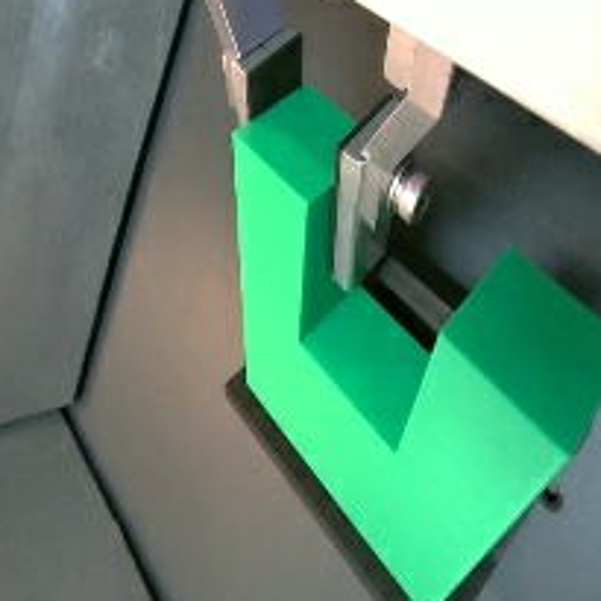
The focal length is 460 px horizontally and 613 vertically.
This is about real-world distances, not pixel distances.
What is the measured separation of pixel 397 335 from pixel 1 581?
12.50 inches

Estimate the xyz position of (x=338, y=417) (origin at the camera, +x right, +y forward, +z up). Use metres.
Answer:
(0.012, 0.148, -0.028)

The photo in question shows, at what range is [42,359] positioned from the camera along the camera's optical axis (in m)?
0.34

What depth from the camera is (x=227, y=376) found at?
265mm

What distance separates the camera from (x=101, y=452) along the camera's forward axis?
1.125 ft

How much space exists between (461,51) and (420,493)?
93 millimetres

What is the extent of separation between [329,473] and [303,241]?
0.08 m

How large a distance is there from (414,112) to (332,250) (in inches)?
1.49

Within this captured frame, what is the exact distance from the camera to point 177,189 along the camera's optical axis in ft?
0.96

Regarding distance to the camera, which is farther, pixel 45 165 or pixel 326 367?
pixel 45 165

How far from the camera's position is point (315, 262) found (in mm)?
131

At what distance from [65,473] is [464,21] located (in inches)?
14.38

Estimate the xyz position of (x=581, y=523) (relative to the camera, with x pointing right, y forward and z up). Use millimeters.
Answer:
(101, 164, -60)

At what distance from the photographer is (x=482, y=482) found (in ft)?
0.35

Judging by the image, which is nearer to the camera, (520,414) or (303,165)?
(520,414)

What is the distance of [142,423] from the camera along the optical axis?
31.2cm

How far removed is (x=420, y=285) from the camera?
0.491 ft

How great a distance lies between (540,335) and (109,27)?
0.918 ft

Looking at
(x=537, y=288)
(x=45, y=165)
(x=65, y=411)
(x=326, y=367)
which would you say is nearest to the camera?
(x=537, y=288)

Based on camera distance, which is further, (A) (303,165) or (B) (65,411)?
(B) (65,411)

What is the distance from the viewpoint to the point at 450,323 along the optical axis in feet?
0.34

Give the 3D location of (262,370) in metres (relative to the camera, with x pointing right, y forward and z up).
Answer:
(-0.015, 0.175, -0.020)

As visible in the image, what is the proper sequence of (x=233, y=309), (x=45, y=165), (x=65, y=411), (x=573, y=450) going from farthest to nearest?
(x=65, y=411) → (x=45, y=165) → (x=233, y=309) → (x=573, y=450)
